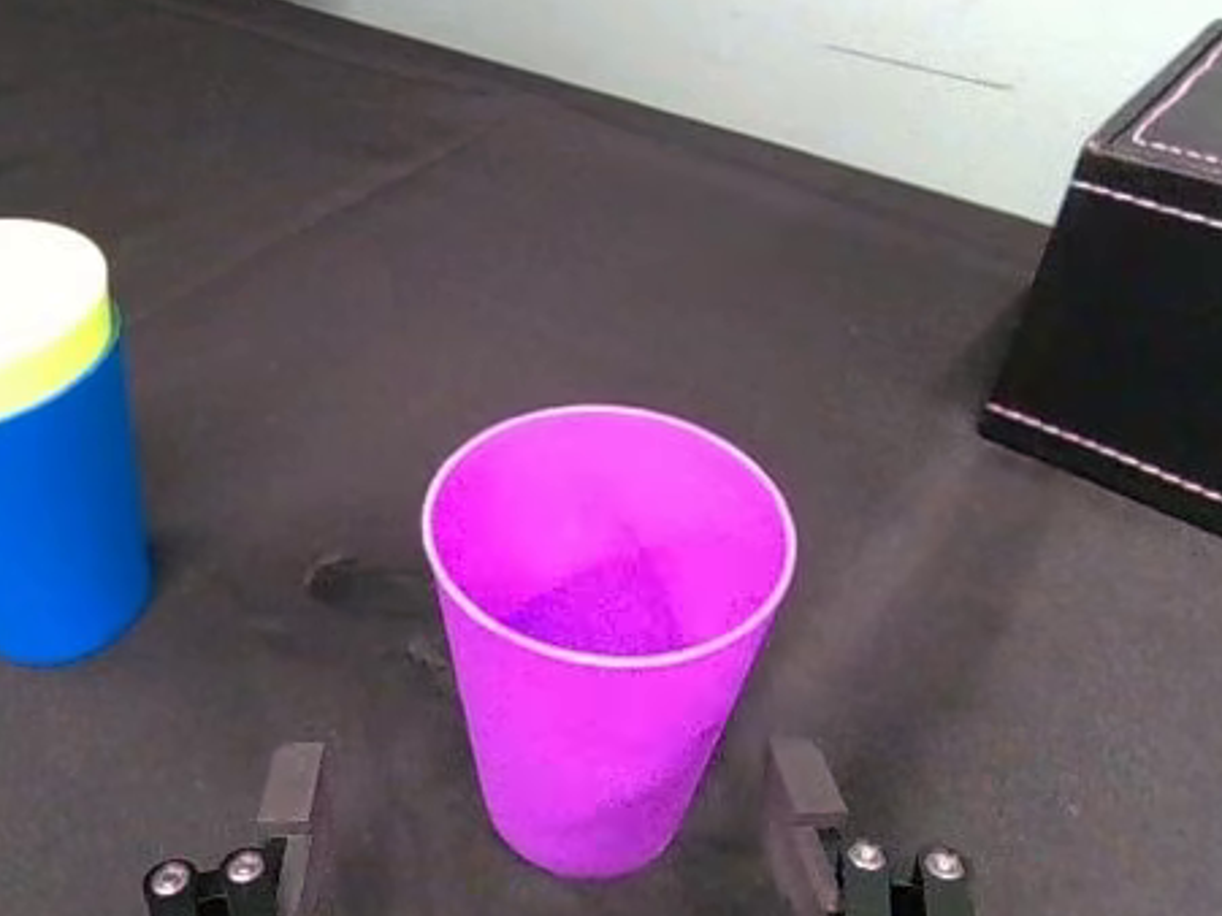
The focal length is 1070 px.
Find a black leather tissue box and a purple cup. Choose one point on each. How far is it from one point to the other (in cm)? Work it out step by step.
Black leather tissue box: pixel (1166, 375), depth ≈ 28.0 cm
Purple cup: pixel (613, 546), depth ≈ 22.5 cm
Gap in the image plane ≈ 15.8 cm
Depth gap = 28.0 − 22.5 = 5.5 cm
Total distance = √(gap in the image plane² + depth gap²) = √(15.8² + 5.5²) = 16.7 cm
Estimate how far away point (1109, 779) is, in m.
0.235
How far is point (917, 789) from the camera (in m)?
0.234
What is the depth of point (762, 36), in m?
0.744
